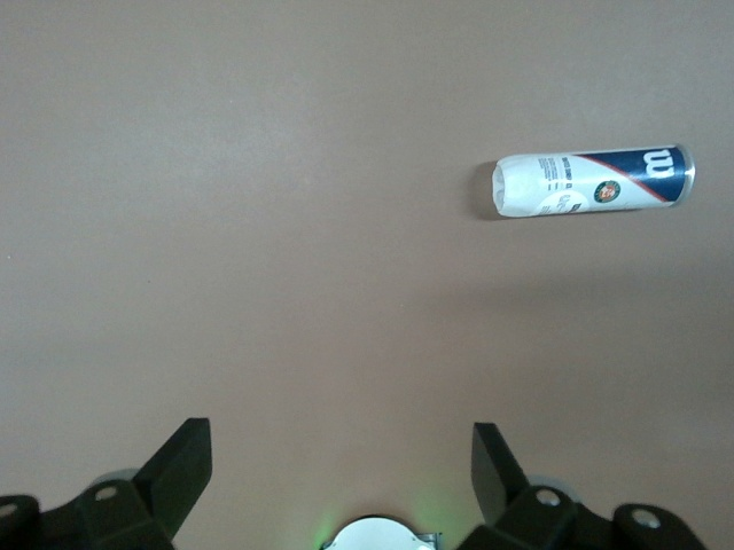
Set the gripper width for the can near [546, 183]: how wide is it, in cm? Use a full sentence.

To fit around the can near [546, 183], the fingers should spread 7.0 cm.

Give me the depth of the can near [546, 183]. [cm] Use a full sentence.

In camera coordinates, the can near [546, 183] has a depth of 51.1 cm.

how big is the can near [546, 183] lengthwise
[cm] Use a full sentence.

The estimated length of the can near [546, 183] is 22.6 cm.

